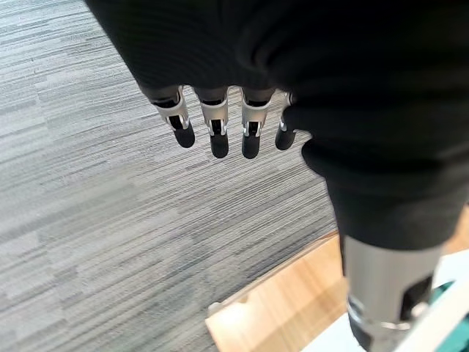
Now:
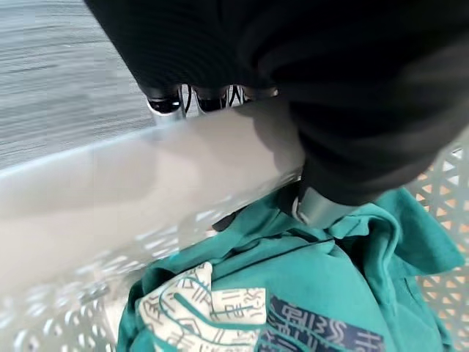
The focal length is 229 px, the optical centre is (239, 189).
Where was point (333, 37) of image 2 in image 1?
on the gripper
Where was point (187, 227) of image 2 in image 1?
out of view
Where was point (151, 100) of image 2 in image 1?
on the gripper
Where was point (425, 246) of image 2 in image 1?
out of view
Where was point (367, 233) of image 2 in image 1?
out of view
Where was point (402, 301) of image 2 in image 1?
out of view
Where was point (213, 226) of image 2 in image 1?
out of view
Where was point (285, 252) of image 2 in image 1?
out of view
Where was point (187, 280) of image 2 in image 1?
out of view
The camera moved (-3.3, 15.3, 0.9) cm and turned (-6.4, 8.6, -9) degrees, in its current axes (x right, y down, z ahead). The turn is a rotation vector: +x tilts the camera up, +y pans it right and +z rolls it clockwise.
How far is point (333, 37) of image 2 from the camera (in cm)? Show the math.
Match in image 1: it moves with the camera, so can't triangulate
Estimated depth ≈ 4.0 cm
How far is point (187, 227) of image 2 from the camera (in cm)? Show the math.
Match in image 1: out of view, so can't triangulate
Estimated depth ≈ 7.9 cm
